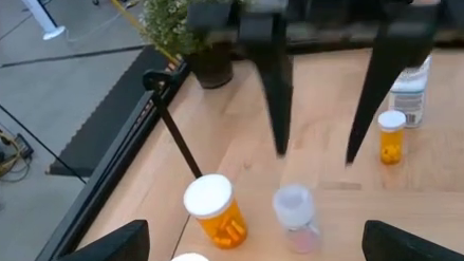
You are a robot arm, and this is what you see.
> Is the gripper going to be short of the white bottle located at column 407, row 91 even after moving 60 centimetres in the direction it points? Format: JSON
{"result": false}
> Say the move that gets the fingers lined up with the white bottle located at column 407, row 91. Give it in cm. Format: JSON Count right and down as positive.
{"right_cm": 20, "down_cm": -2}
